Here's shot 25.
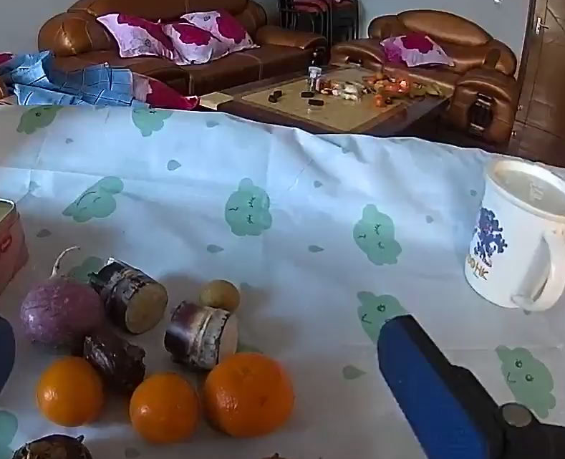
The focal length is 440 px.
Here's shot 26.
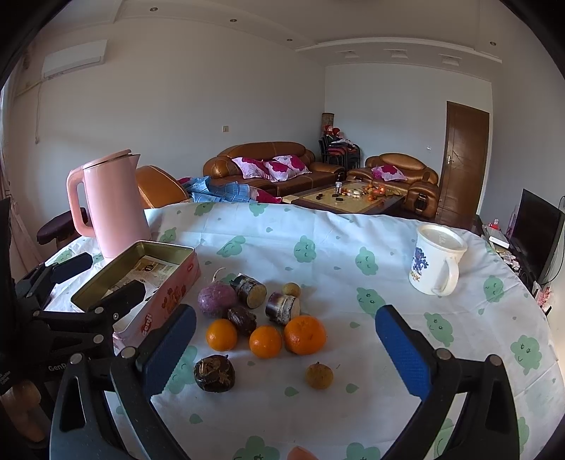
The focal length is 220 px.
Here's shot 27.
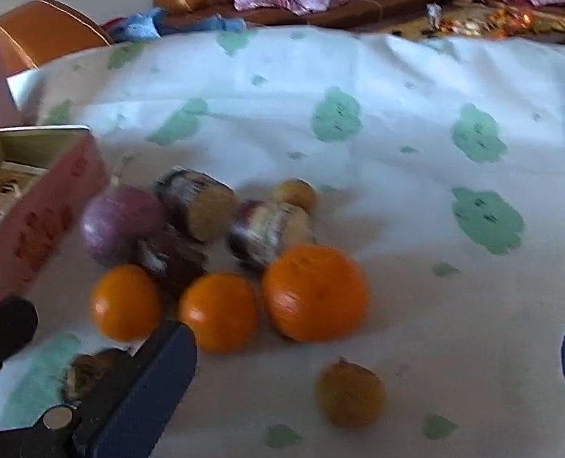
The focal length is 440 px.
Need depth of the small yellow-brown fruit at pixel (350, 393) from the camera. Somewhere near 16 centimeters.
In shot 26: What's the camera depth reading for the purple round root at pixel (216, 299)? 25 centimeters from the camera.
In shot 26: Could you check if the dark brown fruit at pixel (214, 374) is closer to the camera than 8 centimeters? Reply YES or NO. NO
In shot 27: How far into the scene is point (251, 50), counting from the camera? The camera is 41 centimeters from point (251, 50).
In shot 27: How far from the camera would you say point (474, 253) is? Estimated at 23 centimeters.
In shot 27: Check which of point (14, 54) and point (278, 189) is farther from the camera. Point (14, 54), I'd say.
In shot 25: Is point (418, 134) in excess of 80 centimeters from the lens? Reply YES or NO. YES
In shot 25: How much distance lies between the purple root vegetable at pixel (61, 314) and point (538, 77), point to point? About 430 centimeters.
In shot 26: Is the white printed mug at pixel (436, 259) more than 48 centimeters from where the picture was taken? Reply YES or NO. NO
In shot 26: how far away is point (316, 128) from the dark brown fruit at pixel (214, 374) Just about 463 centimeters.
